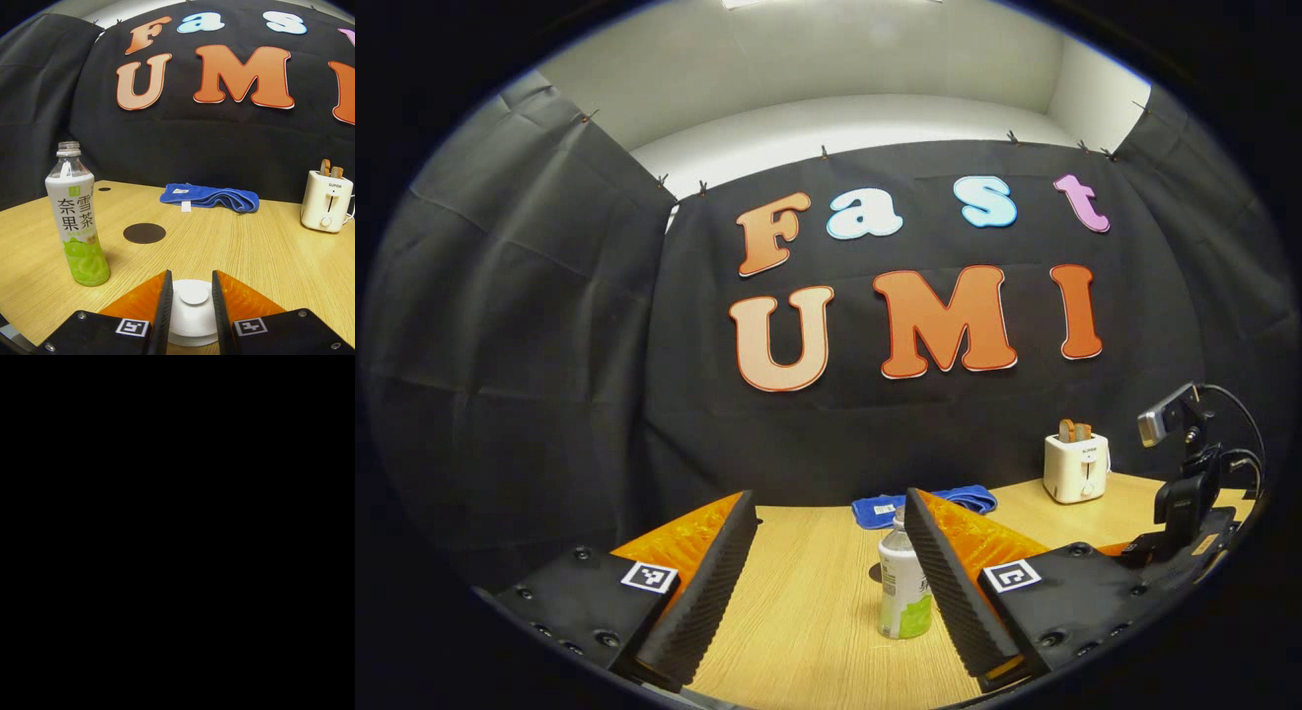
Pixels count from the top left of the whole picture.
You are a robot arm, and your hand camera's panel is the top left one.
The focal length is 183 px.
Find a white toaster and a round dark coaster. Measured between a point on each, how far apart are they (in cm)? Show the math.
White toaster: pixel (327, 201), depth ≈ 34.1 cm
Round dark coaster: pixel (145, 232), depth ≈ 36.9 cm
Difference in the image plane ≈ 42.1 cm
Depth difference = 36.9 − 34.1 = 2.8 cm
Total distance = √(difference in the image plane² + depth difference²) = √(42.1² + 2.8²) = 42.2 cm
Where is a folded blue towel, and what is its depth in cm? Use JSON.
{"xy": [211, 197], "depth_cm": 55.4}
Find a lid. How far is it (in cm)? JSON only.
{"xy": [193, 303], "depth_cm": 10.7}
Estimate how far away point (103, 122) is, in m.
0.75
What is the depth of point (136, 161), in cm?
73.6
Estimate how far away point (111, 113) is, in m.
0.72
